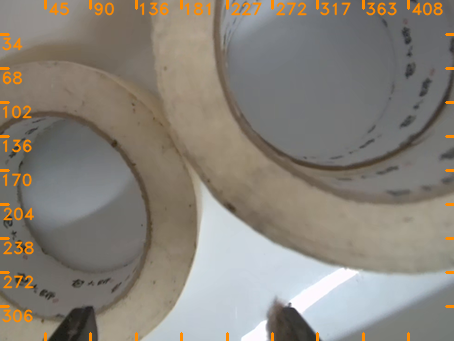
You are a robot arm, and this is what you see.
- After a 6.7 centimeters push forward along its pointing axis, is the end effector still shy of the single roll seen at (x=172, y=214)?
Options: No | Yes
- No
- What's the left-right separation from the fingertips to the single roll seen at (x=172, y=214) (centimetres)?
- 0.4 centimeters left
